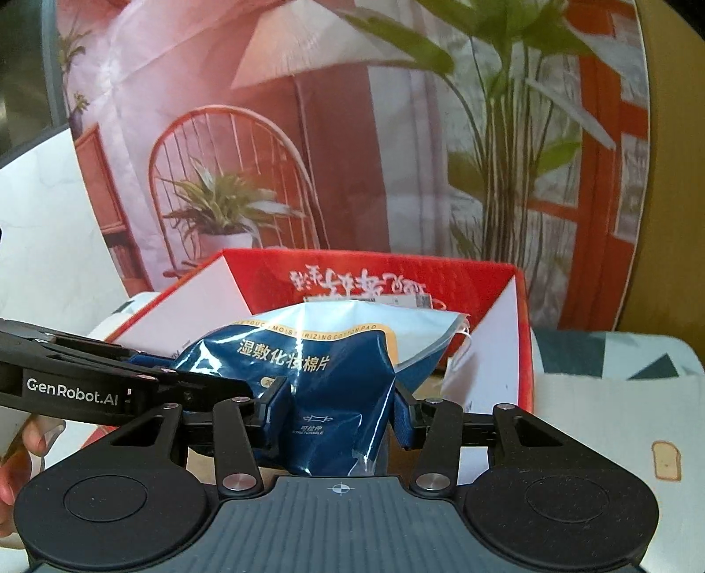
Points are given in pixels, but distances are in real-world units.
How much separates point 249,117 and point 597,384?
602 mm

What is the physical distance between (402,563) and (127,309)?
69.3 centimetres

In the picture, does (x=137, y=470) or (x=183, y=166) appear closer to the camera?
(x=137, y=470)

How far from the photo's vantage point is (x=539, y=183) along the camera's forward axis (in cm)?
35.5

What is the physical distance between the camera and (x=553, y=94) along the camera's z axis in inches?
10.99

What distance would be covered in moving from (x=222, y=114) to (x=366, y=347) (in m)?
0.522

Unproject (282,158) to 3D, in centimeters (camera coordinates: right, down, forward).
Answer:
(-8.7, -23.7, 48.5)

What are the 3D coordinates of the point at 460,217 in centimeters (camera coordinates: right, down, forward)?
(17.5, -12.7, 43.5)

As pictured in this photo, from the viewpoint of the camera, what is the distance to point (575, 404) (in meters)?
0.250

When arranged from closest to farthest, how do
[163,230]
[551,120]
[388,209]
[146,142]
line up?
[551,120]
[388,209]
[146,142]
[163,230]

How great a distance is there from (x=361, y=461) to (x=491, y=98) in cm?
42.3

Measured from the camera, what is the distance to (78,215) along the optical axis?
33.98 inches

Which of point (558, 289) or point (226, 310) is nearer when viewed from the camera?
point (226, 310)

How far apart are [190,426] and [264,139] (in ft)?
1.645

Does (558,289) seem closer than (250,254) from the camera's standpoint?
No

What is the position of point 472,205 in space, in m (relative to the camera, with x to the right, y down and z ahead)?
(0.188, -0.142, 0.417)

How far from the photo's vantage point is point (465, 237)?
44.9 cm

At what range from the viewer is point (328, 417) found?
12.8 centimetres

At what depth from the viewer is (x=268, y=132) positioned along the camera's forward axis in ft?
1.521

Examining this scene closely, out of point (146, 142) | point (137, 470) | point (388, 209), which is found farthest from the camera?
point (146, 142)

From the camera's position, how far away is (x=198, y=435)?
82 mm

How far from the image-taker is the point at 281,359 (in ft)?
0.476

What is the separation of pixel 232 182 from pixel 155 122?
236 millimetres
